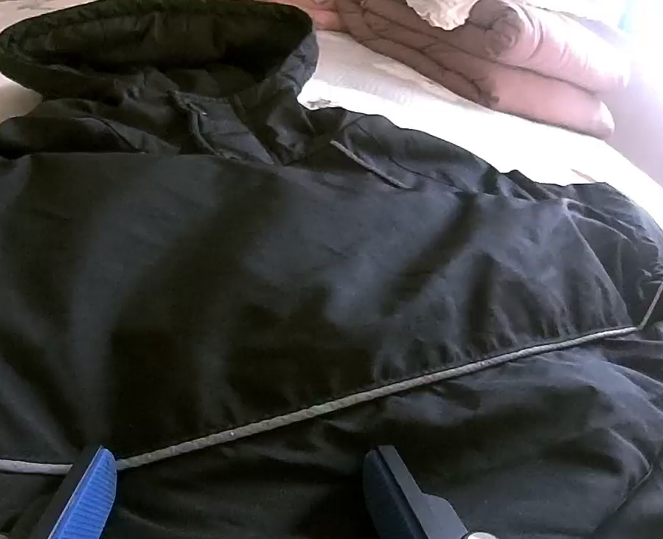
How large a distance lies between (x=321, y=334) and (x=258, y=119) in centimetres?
19.8

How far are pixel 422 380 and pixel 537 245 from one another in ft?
0.37

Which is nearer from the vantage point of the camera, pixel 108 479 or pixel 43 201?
pixel 108 479

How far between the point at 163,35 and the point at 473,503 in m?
0.41

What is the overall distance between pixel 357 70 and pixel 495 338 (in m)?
0.62

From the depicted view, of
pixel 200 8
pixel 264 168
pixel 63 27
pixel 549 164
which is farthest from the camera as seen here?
pixel 549 164

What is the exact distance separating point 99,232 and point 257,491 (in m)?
0.10

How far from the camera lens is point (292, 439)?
4.48 inches

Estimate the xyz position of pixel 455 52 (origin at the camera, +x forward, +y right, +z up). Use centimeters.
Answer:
(78.7, 25.0, 41.5)

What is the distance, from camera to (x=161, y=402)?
112 millimetres

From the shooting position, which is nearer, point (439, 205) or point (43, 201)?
point (43, 201)

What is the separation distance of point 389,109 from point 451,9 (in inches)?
15.78

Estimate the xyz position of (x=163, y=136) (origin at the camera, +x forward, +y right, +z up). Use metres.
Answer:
(0.236, -0.090, 0.077)

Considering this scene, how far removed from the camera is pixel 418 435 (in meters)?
0.12

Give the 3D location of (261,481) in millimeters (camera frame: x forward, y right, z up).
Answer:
(106, -17, -53)

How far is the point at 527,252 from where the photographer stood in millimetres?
198

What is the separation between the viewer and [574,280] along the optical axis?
0.20 metres

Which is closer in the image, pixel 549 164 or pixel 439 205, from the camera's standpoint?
pixel 439 205

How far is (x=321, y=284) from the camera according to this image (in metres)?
0.15

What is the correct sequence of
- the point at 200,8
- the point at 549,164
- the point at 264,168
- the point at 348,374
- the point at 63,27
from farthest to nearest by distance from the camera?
the point at 549,164
the point at 200,8
the point at 63,27
the point at 264,168
the point at 348,374

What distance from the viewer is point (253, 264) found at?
147 millimetres

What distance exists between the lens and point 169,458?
10.3cm

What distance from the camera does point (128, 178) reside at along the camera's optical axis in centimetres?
16.4
